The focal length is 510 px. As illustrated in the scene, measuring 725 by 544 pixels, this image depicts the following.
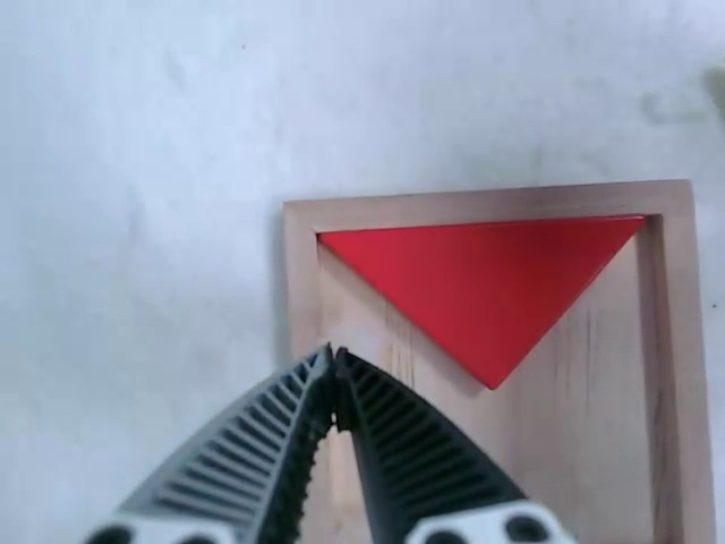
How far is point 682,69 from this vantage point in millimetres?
161

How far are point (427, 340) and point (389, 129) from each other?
6.7 centimetres

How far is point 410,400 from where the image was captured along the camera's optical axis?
0.11m

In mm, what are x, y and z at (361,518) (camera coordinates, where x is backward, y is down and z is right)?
(-156, 74, 0)

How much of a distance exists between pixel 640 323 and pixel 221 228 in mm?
133

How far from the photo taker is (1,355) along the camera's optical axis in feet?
0.52

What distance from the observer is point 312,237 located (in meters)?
0.15

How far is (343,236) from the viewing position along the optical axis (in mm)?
152

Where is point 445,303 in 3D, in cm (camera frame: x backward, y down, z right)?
(-15.2, 0.9, 2.5)

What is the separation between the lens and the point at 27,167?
0.519ft

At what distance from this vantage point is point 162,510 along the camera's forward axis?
7.9 cm

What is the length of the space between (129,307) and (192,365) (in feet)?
0.09

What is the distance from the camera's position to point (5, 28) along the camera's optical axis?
15.9cm

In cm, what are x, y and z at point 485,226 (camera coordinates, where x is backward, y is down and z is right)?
(-15.3, -1.4, 3.7)

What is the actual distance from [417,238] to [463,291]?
0.069 feet

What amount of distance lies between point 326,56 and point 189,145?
51 millimetres

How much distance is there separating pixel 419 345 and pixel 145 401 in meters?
0.09

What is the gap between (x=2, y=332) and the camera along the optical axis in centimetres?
15.7
